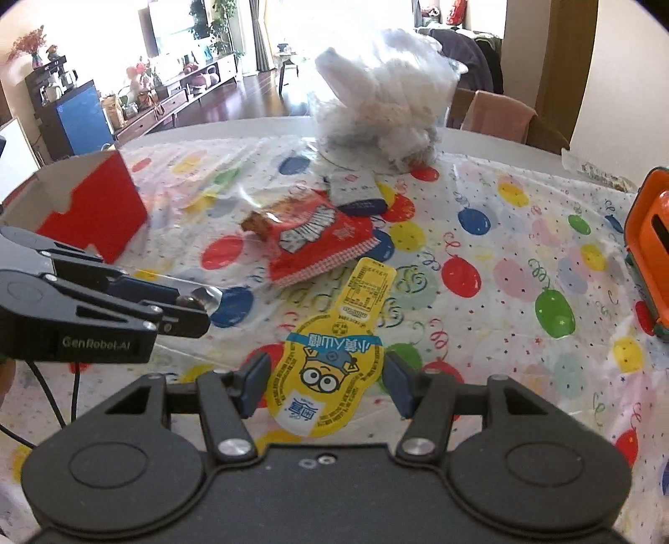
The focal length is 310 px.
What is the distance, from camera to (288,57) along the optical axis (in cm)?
264.7

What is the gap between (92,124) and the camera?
1.59 metres

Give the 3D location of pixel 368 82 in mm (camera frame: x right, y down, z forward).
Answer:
(44, -226, 293)

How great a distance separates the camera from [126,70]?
79.64 inches

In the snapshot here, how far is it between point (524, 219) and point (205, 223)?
386 mm

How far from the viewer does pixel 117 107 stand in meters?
1.84

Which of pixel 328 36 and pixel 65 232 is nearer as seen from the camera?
pixel 65 232

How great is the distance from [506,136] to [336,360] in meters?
0.72

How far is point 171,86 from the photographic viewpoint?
8.012ft

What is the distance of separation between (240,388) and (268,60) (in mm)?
5050

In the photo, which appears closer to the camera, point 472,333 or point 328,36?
point 472,333

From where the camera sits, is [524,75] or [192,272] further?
[524,75]

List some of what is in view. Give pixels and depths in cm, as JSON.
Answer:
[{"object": "balloon-print cloth", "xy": [522, 234], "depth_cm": 30.7}, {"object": "open red box", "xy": [92, 209], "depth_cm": 26.7}, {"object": "yellow cartoon-print snack pack", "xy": [330, 364], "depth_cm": 14.2}, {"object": "red crisp bag", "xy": [314, 240], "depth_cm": 27.0}, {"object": "grey-and-navy packet", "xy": [356, 193], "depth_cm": 33.7}]

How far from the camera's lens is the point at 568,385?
19.1 cm

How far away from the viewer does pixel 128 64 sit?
6.608 feet

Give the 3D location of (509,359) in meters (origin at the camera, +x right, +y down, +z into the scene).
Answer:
(0.145, 0.059, 0.216)

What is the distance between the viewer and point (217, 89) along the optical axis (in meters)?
3.47

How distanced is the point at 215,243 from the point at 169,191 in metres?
0.17
